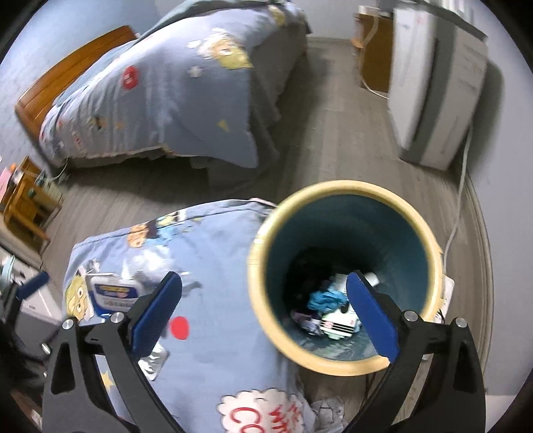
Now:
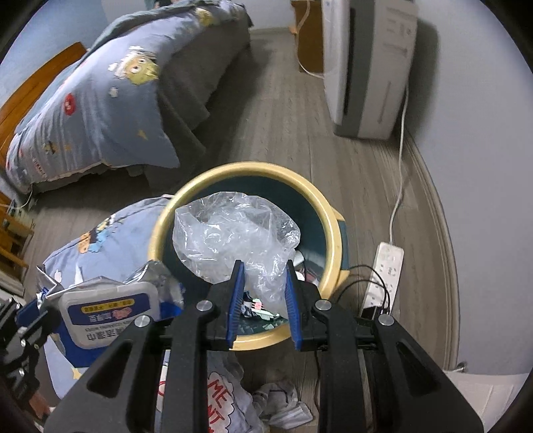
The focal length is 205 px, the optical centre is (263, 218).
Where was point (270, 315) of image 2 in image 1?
[341, 335]
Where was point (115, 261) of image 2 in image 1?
[186, 267]
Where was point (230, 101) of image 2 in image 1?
[295, 106]
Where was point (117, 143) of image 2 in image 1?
[188, 129]
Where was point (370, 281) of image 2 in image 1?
hidden
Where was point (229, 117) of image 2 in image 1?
[295, 123]
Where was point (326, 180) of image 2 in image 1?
hidden
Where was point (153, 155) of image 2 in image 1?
[229, 150]
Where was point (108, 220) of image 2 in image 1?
[176, 215]
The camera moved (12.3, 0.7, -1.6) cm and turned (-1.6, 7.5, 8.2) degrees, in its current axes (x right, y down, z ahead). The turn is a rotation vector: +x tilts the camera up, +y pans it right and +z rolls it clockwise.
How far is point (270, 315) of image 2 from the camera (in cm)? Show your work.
In image 1: (341, 335)
Lens distortion: too large to triangulate
Estimated depth ≈ 37.7 cm
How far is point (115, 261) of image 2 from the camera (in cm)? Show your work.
In image 1: (186, 267)
Lens distortion: too large to triangulate
Estimated depth ≈ 29.1 cm
